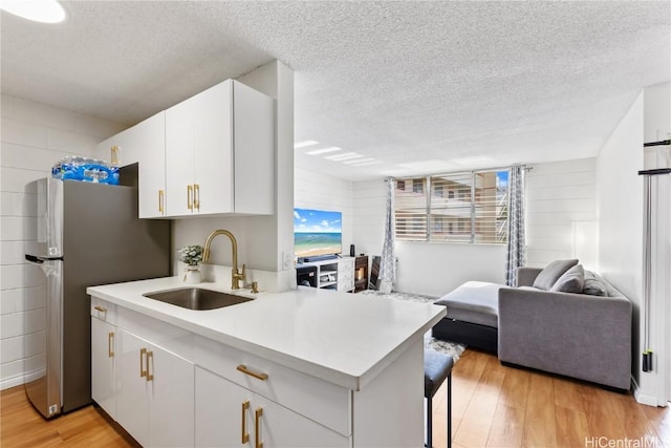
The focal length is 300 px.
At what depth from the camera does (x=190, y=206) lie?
182 centimetres

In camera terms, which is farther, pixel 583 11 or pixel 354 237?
pixel 354 237

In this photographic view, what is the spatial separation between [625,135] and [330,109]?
2592mm

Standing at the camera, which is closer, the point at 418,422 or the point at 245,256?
the point at 418,422

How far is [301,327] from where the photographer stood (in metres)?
1.20

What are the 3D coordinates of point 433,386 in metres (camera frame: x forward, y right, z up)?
(1.39, 0.46, -0.76)

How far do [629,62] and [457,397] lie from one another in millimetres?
2489

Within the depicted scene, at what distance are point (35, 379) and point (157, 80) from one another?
2218 mm

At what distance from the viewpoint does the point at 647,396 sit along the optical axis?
6.97ft

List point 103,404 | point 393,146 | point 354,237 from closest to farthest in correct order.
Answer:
point 103,404, point 393,146, point 354,237

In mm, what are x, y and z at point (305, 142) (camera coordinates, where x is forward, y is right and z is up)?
(3521, -353, 966)

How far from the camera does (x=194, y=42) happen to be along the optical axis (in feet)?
5.40

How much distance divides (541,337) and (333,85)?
2.69 meters

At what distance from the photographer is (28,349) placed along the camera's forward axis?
2.34 metres

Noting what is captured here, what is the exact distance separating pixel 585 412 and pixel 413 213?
3.97 m

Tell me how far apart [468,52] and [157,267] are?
8.84 ft

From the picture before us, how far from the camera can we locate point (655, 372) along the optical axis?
2.11 meters

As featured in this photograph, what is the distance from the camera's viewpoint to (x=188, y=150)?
6.04ft

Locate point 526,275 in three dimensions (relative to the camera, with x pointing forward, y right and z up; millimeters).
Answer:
(4125, 2649, -711)

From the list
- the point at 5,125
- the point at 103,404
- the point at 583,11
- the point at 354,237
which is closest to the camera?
the point at 583,11

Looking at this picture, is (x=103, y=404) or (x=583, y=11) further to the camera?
(x=103, y=404)

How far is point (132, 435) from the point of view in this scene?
5.39ft

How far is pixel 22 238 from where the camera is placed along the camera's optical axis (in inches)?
92.7
